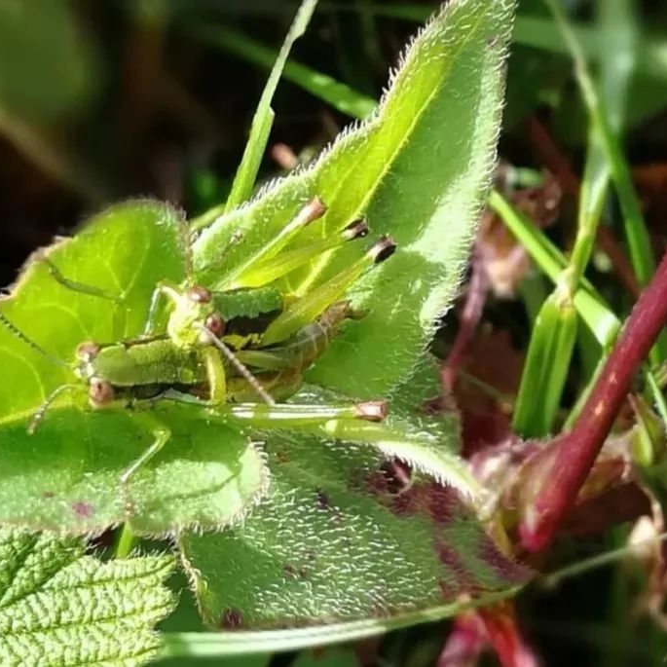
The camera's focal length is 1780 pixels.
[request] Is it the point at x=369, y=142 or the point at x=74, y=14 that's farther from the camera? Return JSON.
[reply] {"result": "point at x=74, y=14"}
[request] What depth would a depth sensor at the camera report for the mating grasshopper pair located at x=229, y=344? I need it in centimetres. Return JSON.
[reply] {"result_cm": 13.2}
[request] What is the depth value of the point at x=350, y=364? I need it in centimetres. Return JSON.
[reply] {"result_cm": 13.9}
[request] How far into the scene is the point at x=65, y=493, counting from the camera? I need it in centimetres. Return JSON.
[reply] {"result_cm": 12.3}
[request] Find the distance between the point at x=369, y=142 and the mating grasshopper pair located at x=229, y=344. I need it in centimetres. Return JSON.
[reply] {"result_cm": 1.9}
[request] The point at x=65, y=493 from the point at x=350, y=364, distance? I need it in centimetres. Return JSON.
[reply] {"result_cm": 2.7}
